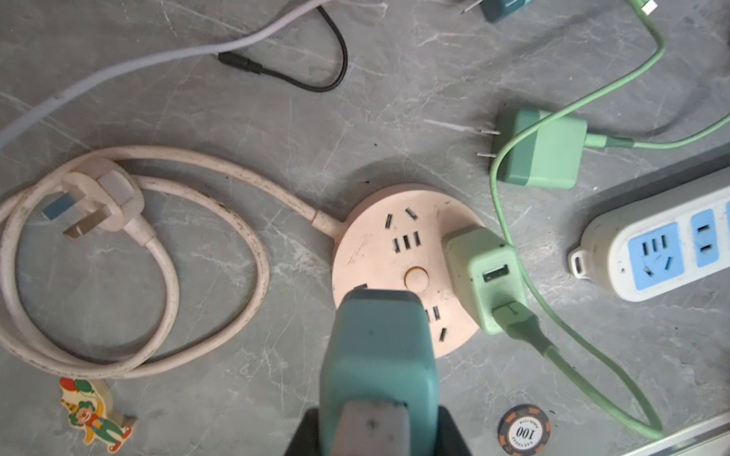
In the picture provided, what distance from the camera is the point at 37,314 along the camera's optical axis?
239 millimetres

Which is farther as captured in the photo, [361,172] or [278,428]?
[278,428]

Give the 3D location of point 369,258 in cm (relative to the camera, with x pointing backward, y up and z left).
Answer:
(-21.4, -1.6, -0.3)

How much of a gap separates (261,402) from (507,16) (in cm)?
28.4

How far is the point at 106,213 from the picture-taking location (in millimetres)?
201

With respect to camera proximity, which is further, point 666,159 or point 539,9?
point 666,159

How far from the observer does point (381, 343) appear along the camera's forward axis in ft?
0.273

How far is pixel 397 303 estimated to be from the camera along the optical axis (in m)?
0.101

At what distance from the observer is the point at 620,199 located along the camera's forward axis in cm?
24.7

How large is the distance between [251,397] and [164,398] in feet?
0.185

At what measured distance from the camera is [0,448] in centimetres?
25.6

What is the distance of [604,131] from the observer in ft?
0.778

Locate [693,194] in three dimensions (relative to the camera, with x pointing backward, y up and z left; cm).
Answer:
(-22.7, 2.0, -20.7)

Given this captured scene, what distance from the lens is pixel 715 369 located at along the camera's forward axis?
0.280 metres

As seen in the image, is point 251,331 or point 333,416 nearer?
point 333,416

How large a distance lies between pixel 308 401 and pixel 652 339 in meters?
0.256

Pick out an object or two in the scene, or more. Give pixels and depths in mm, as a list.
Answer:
- round pink socket hub (376,245): 213 mm
- plugged-in pale green charger (485,276): 175 mm
- dark teal charger (379,351): 81 mm
- loose green charger (541,148): 209 mm

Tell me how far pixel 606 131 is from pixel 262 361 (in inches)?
10.62
